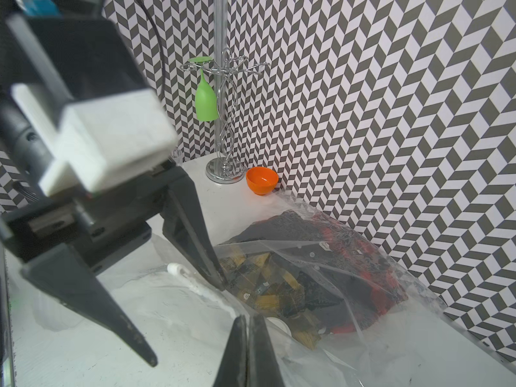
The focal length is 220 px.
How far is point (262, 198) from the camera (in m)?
0.729
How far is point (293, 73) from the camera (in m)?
0.551
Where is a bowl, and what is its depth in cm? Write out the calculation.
Pixel: (262, 178)
Endpoints: (247, 171), (274, 188)
Apparent size = √((274 − 247)² + (188 − 171)²) = 32 px
Real size ≈ 11.2 cm
Distance = focal length × real size ÷ apparent size = 220 × 11.2 ÷ 32 = 77.0 cm
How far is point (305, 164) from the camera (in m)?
0.623
